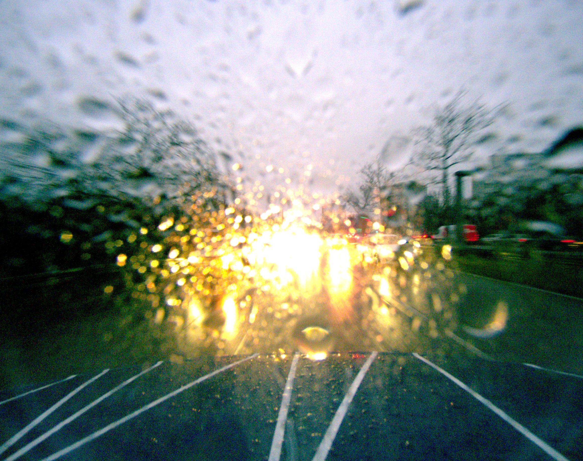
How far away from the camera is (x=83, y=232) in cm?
1318

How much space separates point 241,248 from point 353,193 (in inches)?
1364

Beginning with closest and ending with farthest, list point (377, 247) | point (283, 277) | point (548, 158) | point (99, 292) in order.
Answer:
point (99, 292) → point (283, 277) → point (377, 247) → point (548, 158)

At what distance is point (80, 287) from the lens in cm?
589

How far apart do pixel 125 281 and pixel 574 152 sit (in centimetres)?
2679

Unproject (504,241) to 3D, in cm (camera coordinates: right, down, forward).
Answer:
(2490, 122, 2578)

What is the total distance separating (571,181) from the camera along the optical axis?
17.2m

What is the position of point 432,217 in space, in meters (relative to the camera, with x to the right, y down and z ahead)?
(37.13, -3.48, 59.01)

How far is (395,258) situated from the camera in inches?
430

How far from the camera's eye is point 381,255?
1097cm

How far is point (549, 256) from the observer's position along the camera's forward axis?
11.4m

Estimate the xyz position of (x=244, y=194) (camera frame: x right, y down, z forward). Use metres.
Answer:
(-7.83, -6.15, 39.80)

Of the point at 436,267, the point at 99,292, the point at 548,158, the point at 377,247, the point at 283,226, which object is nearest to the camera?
the point at 99,292

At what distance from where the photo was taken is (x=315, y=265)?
12.2m

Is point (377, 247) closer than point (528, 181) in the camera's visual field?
Yes

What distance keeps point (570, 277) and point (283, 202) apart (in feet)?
211

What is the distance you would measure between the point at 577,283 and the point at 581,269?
0.74m

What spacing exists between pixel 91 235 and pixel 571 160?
1336 inches

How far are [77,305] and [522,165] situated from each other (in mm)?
25362

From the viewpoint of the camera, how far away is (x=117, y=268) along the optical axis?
7.71 metres

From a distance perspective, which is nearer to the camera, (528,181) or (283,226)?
(528,181)

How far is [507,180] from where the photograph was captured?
1627 centimetres

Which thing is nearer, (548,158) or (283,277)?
(283,277)
